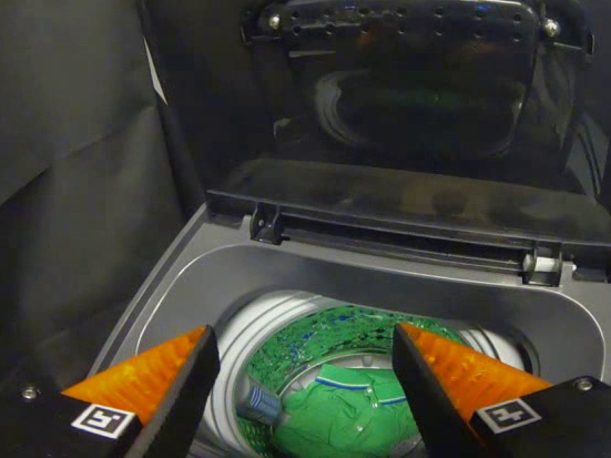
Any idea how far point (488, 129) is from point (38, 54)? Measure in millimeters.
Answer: 626 mm
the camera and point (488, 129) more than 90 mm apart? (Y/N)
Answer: Y
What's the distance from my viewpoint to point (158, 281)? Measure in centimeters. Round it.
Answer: 27 cm
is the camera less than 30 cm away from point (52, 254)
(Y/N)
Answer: N
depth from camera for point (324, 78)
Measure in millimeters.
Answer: 193 mm
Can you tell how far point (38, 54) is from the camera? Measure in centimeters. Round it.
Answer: 40 cm
